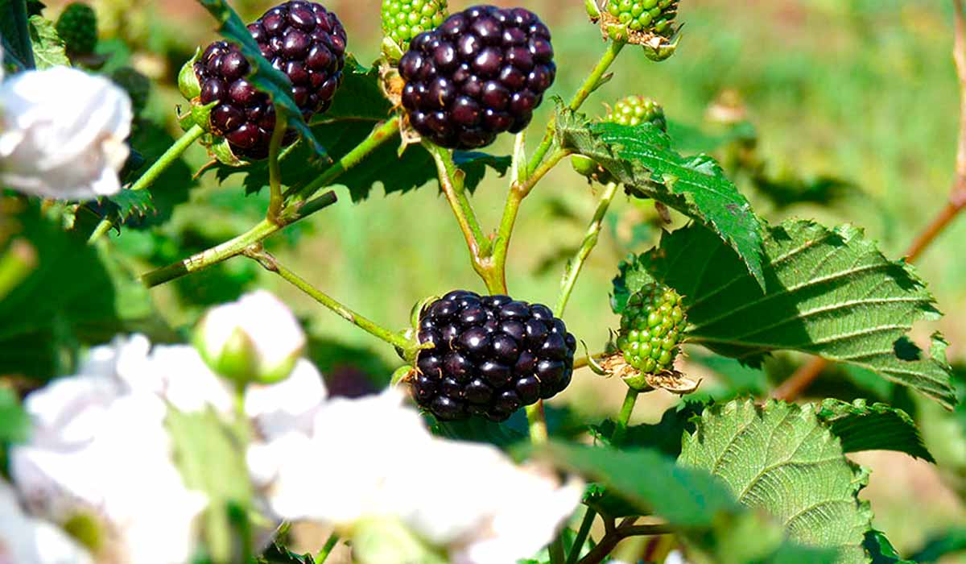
the dark purple blackberry at x=489, y=356 real width (cm): 2.2
range to the serrated green leaf at x=802, y=301 (cm): 33.4
longest side of the unripe green blackberry at x=651, y=329 (cm): 1.6
distance from the serrated green leaf at x=802, y=301 to the unripe green blackberry at x=651, y=329 (cm): 3.9
gripper opening for the unripe green blackberry at x=651, y=329 (cm): 1.1
